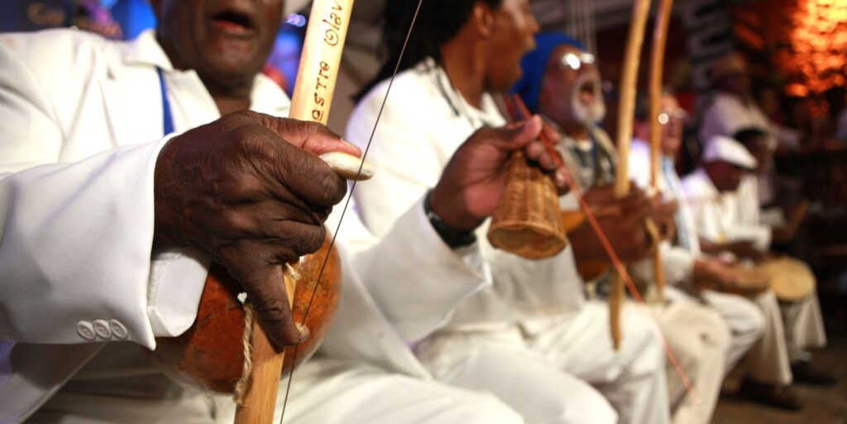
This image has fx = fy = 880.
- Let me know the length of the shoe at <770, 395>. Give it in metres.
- approx. 0.26 metres
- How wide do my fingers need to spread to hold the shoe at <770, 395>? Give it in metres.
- approx. 0.09 metres
